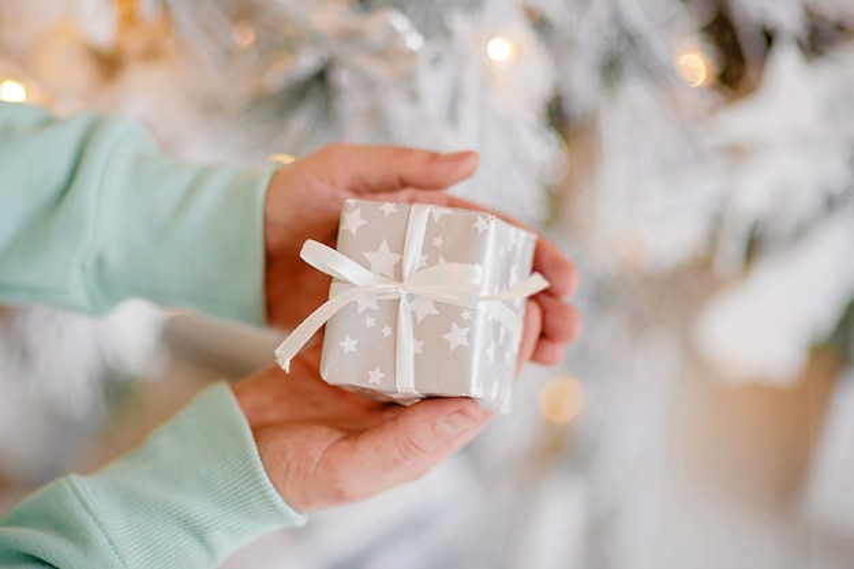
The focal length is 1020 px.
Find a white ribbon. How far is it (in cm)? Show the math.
Pixel: (404, 289)
Opposite edges: (276, 349), (546, 281)
Apparent span = sqrt((546 - 276)^2 + (349 - 281)^2) = 278 px
Real span: about 12.0 cm
Depth = focal length * real span / apparent span = 1020 * 12.0 / 278 = 44.0 cm
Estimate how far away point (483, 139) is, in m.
0.557
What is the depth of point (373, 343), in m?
0.441
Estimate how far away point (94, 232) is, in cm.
50.3
